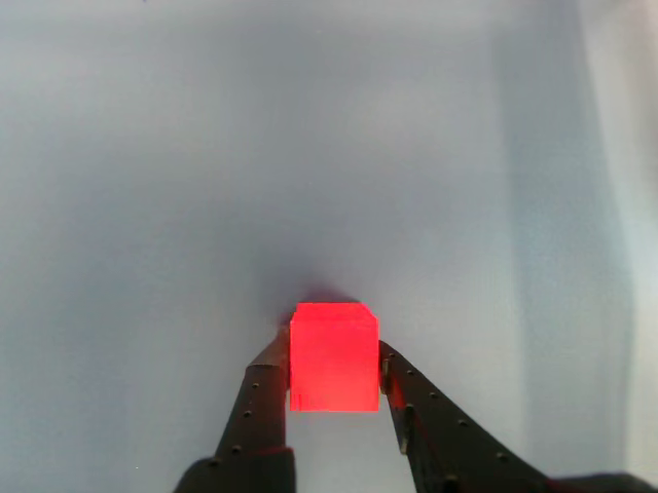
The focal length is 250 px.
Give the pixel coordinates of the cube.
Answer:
[333, 357]

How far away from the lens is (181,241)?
143 mm

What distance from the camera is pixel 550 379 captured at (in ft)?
0.521

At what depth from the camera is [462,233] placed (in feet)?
0.512

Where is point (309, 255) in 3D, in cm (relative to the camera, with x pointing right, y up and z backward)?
(-0.7, -0.5, -14.9)

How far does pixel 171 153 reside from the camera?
0.142 meters

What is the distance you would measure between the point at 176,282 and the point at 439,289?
0.155 m

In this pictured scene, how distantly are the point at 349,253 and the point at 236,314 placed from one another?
0.244 ft

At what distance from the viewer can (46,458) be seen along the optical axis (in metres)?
0.136

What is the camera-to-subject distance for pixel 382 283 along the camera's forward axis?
0.500 feet

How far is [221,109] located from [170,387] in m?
0.161

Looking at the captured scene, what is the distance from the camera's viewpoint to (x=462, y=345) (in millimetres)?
156

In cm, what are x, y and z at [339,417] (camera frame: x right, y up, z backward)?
(1.0, -9.7, -14.4)

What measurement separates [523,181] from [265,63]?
17.3 centimetres

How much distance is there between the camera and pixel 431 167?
0.155 metres
